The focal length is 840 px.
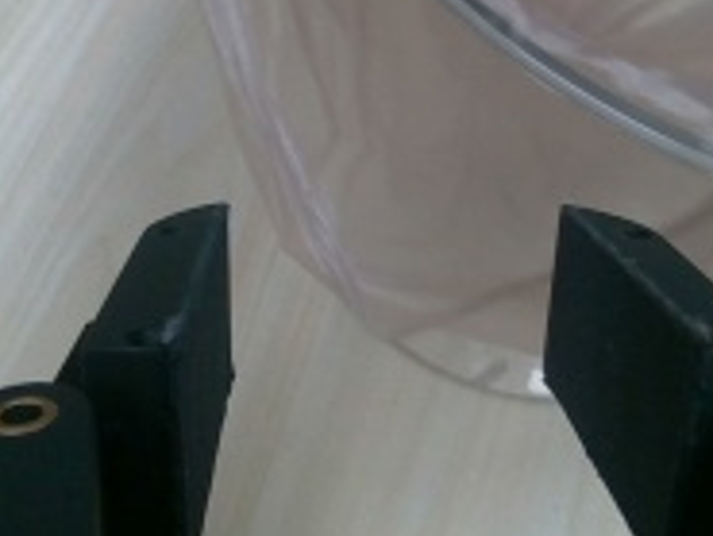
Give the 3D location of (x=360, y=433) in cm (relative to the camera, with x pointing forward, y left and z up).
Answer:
(23.5, -0.1, -4.5)

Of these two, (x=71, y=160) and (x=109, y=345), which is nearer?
(x=109, y=345)

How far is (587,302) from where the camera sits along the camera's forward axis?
0.10m

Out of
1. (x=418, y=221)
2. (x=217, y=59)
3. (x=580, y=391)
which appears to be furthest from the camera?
(x=217, y=59)

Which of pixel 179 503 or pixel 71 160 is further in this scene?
pixel 71 160

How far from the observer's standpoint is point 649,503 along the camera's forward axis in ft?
0.28

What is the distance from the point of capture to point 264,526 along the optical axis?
0.736 feet

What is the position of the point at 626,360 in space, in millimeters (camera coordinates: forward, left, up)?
(88, -28, -9)

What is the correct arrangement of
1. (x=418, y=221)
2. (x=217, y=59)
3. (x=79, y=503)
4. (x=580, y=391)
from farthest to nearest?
(x=217, y=59)
(x=418, y=221)
(x=580, y=391)
(x=79, y=503)

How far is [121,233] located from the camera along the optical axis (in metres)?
0.25

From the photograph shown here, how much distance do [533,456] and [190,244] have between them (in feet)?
0.55

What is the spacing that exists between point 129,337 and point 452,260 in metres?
0.18

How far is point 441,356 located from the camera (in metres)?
0.24

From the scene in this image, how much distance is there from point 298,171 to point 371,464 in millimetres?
87

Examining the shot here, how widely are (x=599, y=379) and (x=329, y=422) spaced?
0.486ft

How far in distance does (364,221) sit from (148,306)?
6.76 inches

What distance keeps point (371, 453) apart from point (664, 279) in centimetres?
15.9

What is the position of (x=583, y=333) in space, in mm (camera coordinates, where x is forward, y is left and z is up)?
(99, -26, -7)

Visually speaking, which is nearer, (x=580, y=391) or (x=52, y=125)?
(x=580, y=391)

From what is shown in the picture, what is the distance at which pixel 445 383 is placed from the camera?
0.796 ft

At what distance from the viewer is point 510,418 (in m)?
0.24

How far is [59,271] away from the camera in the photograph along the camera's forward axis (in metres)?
0.24

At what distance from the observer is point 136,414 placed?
7.5cm
